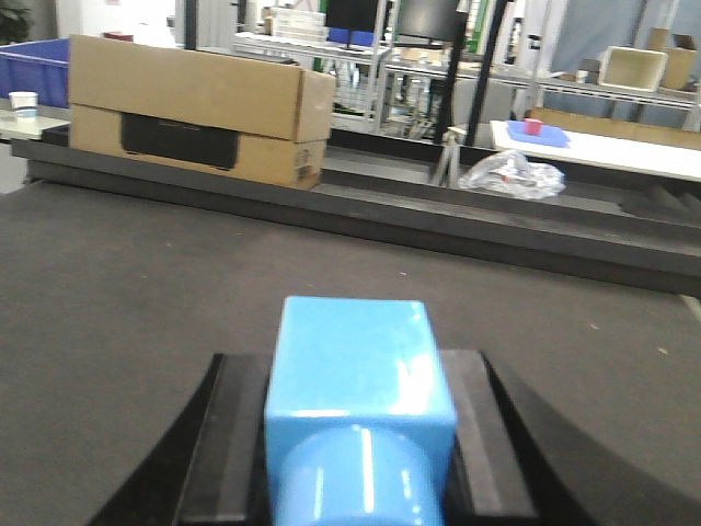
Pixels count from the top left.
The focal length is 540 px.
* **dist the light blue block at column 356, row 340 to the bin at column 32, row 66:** 187.3 cm.
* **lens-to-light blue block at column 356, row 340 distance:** 10.0 cm.
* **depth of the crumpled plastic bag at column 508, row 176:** 160.5 cm.
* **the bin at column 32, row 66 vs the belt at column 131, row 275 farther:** The bin.
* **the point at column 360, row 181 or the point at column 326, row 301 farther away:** The point at column 360, row 181.
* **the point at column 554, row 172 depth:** 160.8 cm.
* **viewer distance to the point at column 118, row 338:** 66.3 cm.
